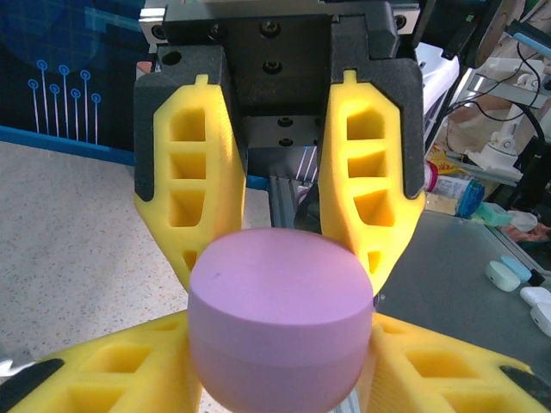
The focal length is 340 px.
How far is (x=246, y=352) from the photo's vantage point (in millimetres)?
60

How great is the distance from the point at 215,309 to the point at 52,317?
0.371 meters

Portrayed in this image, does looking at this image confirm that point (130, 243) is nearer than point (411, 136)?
No

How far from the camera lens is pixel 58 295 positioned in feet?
1.202

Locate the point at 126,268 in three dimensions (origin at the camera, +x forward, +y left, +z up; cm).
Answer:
(42.3, 18.9, -8.0)

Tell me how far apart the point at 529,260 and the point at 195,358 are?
86.2 centimetres

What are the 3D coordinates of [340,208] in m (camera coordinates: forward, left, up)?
(0.091, -0.018, -0.001)

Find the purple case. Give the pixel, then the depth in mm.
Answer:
(280, 335), 59 mm

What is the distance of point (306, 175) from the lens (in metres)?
0.747

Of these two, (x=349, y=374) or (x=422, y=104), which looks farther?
(x=422, y=104)

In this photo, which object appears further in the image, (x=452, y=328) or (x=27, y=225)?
(x=452, y=328)

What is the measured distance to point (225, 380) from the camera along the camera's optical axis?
0.064m

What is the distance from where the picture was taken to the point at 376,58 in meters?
0.094

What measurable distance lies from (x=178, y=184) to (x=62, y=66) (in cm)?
67.4

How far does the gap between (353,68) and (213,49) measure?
41 mm

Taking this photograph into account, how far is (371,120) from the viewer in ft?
0.314

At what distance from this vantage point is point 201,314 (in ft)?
0.211

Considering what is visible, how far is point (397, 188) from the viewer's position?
91 mm
